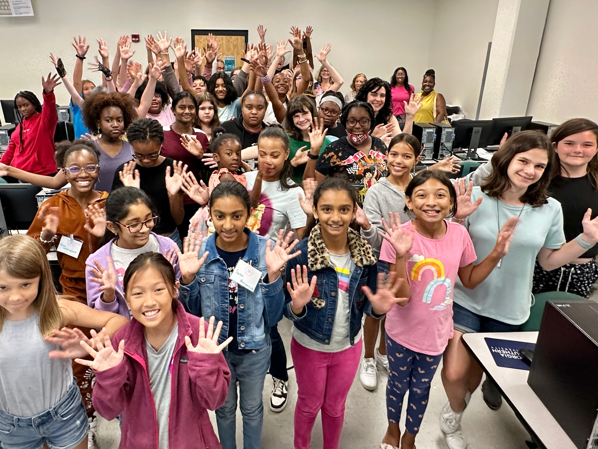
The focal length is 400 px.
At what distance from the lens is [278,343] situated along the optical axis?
7.11 ft

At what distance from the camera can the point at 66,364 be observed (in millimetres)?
1470

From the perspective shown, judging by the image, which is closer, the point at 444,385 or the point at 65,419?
the point at 65,419

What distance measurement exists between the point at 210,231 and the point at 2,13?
825 centimetres

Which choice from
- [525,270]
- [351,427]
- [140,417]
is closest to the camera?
[140,417]

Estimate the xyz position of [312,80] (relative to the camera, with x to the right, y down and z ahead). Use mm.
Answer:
(167, -1751, 4824)

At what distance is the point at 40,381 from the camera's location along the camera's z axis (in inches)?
54.5

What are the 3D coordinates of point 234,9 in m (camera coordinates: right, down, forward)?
(-1.29, -4.27, 7.88)

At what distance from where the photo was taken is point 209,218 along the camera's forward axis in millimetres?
2049

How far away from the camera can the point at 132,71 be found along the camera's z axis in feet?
13.4

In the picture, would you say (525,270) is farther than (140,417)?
Yes

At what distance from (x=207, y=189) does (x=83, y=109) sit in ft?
3.95

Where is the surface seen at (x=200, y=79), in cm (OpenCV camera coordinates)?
(-106, -157, 429)

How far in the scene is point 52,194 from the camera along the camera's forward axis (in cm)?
256

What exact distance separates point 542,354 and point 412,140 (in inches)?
45.1

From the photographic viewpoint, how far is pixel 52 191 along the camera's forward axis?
266 cm

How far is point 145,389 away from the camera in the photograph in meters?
1.32

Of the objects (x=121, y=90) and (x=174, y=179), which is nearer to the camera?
(x=174, y=179)

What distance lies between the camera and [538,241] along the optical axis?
1.78m

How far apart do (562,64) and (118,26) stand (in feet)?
24.9

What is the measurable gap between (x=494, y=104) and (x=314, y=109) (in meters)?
4.19

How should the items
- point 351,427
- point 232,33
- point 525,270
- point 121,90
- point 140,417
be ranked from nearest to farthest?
point 140,417 < point 525,270 < point 351,427 < point 121,90 < point 232,33

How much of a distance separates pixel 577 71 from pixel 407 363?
504cm
